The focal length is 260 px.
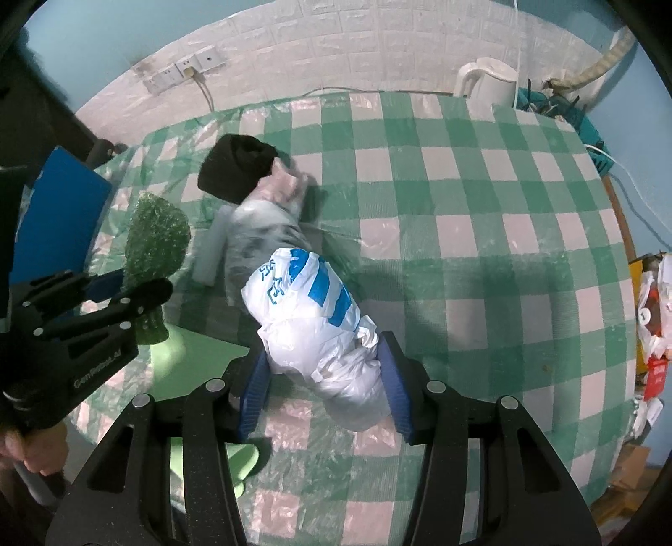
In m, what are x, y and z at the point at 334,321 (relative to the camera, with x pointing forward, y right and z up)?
(0.097, 0.004, -0.019)

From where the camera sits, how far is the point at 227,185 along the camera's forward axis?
0.640 feet

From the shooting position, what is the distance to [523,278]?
15.1 cm

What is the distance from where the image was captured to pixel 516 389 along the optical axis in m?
0.13

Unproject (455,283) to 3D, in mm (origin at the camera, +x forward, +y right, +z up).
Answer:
(165, 91, -8)

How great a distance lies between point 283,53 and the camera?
0.56 m

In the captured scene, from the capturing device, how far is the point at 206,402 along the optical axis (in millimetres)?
65

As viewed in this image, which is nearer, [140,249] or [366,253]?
[140,249]

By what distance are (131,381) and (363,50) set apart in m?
0.87

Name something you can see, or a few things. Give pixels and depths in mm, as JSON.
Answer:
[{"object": "white kettle", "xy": [487, 84], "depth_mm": 409}, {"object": "black cloth", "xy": [235, 168], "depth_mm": 182}, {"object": "white plastic bag", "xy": [319, 319], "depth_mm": 95}]

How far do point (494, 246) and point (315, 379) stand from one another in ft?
0.53

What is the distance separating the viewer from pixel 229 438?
6.1cm

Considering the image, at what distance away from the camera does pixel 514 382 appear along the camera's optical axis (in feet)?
0.43

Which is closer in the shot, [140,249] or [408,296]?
[140,249]

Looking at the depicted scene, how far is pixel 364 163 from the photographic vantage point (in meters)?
0.20

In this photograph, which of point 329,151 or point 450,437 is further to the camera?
point 329,151

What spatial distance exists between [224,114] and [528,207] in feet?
1.05

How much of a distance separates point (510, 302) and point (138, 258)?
250 mm
